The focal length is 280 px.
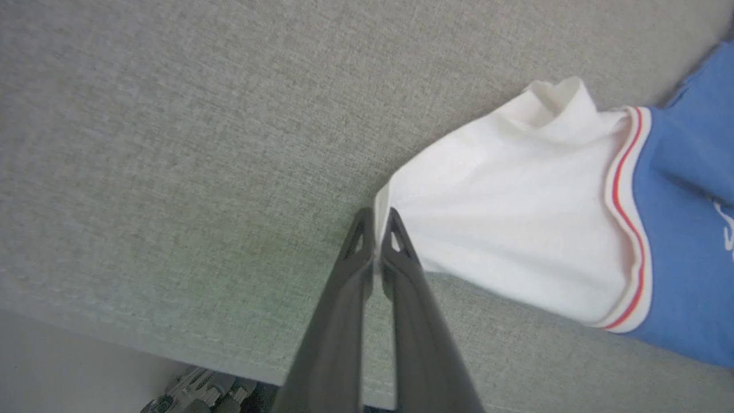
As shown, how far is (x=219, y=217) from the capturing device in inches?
4.00

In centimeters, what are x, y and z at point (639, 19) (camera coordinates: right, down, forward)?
(16.5, -10.7, 16.0)

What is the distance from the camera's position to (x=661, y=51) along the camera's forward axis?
0.165 metres

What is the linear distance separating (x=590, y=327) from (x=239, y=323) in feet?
0.578

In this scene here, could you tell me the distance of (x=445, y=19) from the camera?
123 mm

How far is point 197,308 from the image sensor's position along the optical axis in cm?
10.3

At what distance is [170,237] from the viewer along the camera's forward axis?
98 millimetres

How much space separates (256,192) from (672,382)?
0.287 metres

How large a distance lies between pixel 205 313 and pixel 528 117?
6.27 inches

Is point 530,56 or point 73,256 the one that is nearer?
point 73,256

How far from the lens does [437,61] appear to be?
0.399ft

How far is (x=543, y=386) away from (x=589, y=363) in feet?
0.106

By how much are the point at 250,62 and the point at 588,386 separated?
0.235 metres

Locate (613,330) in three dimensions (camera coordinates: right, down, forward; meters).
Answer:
(0.136, 0.073, 0.148)

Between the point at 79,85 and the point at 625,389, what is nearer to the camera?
the point at 79,85

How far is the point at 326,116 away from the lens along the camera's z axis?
0.109 metres

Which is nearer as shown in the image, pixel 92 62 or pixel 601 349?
pixel 92 62

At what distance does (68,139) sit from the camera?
0.291ft

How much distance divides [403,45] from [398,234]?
8.0 cm

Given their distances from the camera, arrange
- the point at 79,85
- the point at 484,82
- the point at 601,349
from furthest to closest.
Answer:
the point at 601,349 > the point at 484,82 > the point at 79,85

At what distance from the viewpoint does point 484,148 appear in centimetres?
12.4

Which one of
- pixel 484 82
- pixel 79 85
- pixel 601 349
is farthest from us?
pixel 601 349

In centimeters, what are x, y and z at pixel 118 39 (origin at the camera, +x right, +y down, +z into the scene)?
(-8.3, -5.3, 9.1)
